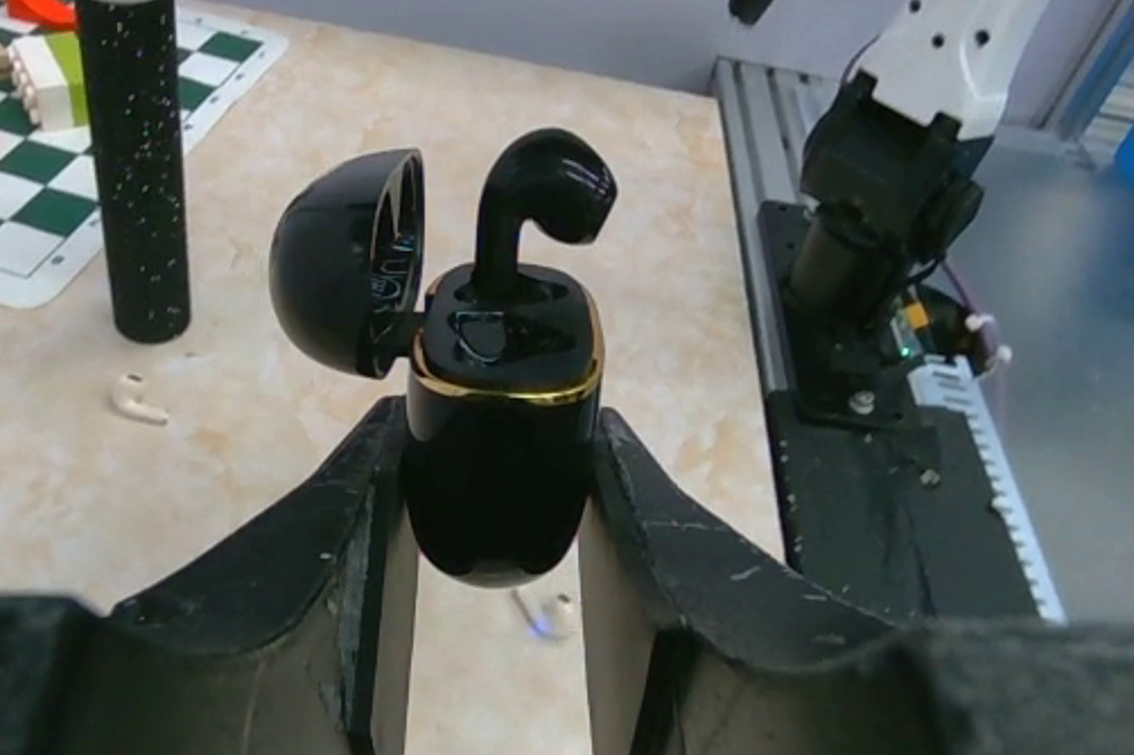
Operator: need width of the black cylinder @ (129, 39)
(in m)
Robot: 0.037 m
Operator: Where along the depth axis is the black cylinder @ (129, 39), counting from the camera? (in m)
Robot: 0.390 m
